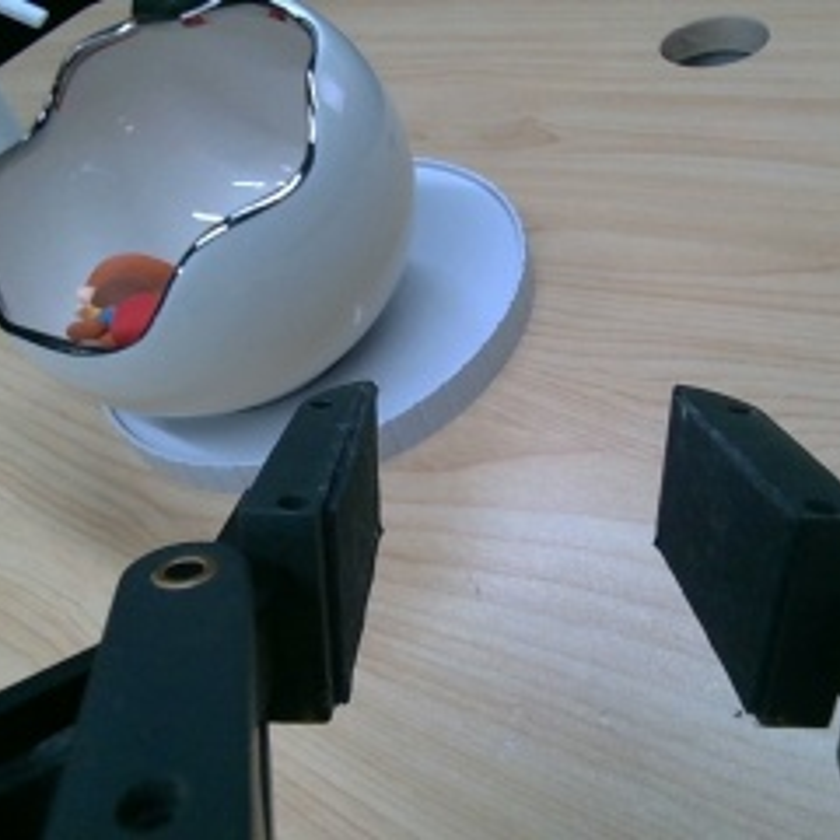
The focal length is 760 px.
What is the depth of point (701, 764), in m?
0.165
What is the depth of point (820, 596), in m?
0.074
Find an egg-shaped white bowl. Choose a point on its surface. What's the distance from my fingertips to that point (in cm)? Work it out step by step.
Where the fingertips would meet: at (520, 464), depth ≈ 11.2 cm
Egg-shaped white bowl: at (211, 155), depth ≈ 27.3 cm
Forward = object depth - fingertip depth = 27.3 - 11.2 = 16.1 cm
Right of the fingertips ≈ -9.8 cm
Down from the fingertips ≈ -10.2 cm
Total distance = √(forward² + right² + down²) = √(16.1² + (-9.8)² + (-10.2)²) = 21.4 cm
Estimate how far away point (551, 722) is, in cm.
17.8
